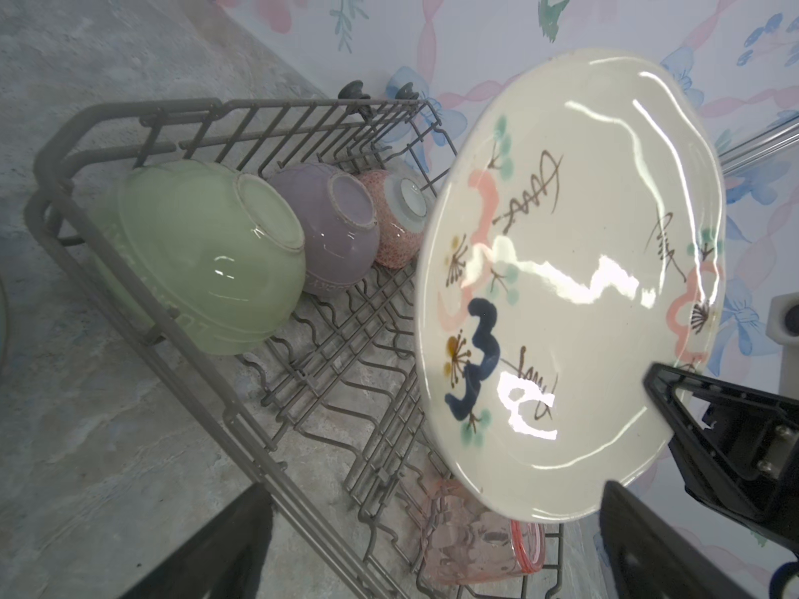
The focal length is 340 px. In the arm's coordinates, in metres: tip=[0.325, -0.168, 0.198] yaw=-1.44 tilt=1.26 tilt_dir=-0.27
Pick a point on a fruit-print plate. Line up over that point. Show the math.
Fruit-print plate: pixel (572, 263)
Where the gripper would land: (184, 532)
Error right in the image ≈ 0.056 m
Error up in the image ≈ 0.098 m
Image right, in the arm's axes = (cos(yaw), sin(yaw)) = (cos(-1.44), sin(-1.44)) = (0.130, -0.991)
Image up, in the arm's axes = (-sin(yaw), cos(yaw)) = (0.991, 0.130)
Move = error right × image right + error up × image up = 0.056 × (0.130, -0.991) + 0.098 × (0.991, 0.130) = (0.104, -0.043) m
Target = tip + move = (0.325, -0.168) + (0.104, -0.043) = (0.429, -0.211) m
Length of the move = √(0.104² + (-0.043)²) = 0.113 m
Lined up before moving (within 0.02 m)? 0.113 ≥ 0.02, so no
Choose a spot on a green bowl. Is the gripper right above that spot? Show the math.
Green bowl: pixel (199, 225)
Where the gripper would land: (184, 532)
Error right in the image ≈ -0.067 m (measured in the arm's xy plane; from this camera angle, the point appears right of the landing spot)
Error up in the image ≈ 0.116 m
Image right, in the arm's axes = (cos(yaw), sin(yaw)) = (cos(-1.44), sin(-1.44)) = (0.130, -0.991)
Image up, in the arm's axes = (-sin(yaw), cos(yaw)) = (0.991, 0.130)
Move = error right × image right + error up × image up = -0.067 × (0.130, -0.991) + 0.116 × (0.991, 0.130) = (0.106, 0.081) m
Target = tip + move = (0.325, -0.168) + (0.106, 0.081) = (0.431, -0.087) m
Length of the move = √(0.106² + 0.081²) = 0.133 m
Lined up (within 0.02 m)? 0.133 ≥ 0.02, so no
